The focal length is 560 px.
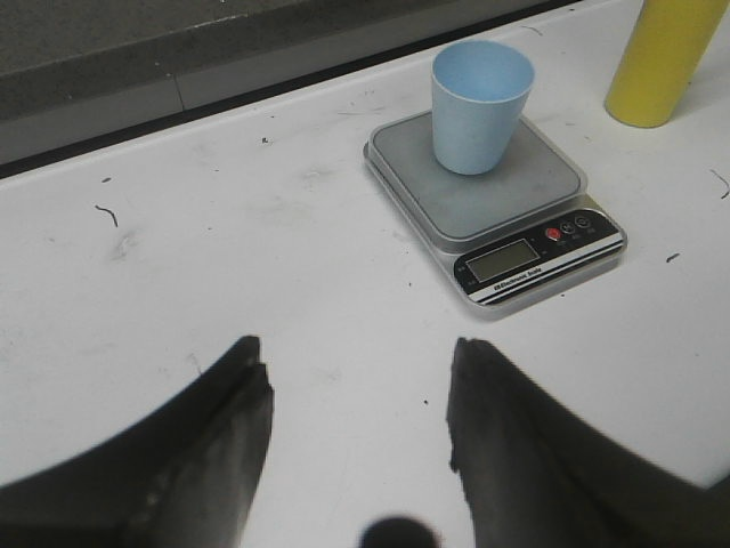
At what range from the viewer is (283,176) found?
20.15 inches

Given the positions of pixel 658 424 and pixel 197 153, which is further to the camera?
pixel 197 153

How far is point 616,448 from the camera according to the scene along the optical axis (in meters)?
0.079

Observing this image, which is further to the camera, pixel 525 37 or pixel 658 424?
pixel 525 37

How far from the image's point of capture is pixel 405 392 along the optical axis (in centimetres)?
38.2

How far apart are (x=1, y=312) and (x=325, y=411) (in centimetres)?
25.8

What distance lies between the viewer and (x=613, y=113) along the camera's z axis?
56.1cm

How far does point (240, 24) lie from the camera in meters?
0.506

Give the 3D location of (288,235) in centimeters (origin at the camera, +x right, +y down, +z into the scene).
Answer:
(-6.5, -1.1, 46.8)

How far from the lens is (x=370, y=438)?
363mm

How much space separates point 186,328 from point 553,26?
21.34 inches

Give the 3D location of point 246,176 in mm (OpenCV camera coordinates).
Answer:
(-109, -66, 512)

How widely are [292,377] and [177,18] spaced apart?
0.331m

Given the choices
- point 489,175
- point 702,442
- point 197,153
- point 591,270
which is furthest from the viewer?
point 197,153

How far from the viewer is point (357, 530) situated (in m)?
0.330

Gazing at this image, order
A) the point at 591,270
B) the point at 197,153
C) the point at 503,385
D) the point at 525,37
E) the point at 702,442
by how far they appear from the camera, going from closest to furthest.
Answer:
the point at 503,385 → the point at 702,442 → the point at 591,270 → the point at 197,153 → the point at 525,37

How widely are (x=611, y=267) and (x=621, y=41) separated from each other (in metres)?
0.338

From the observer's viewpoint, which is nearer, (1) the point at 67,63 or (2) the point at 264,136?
(1) the point at 67,63

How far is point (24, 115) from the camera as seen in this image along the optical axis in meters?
0.481

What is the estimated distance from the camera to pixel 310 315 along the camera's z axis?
1.379 ft

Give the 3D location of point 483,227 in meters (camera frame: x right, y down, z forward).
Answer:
(0.089, -0.016, 0.426)

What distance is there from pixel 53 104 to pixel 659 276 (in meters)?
0.521

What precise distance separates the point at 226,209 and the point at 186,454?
42.9 cm
